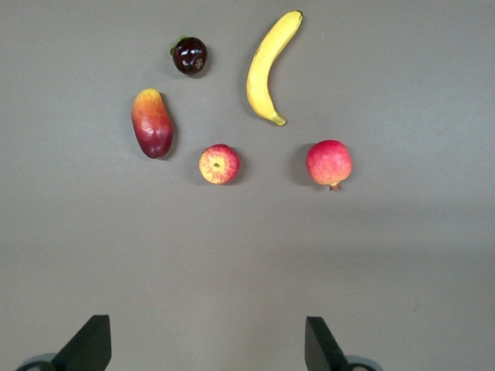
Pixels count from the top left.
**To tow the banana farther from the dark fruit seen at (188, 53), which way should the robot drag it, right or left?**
right

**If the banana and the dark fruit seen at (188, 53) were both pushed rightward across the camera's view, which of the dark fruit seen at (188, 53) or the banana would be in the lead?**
the banana

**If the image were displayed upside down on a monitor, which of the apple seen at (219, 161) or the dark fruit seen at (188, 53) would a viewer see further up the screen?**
the apple

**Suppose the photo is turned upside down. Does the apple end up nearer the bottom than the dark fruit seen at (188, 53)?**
no

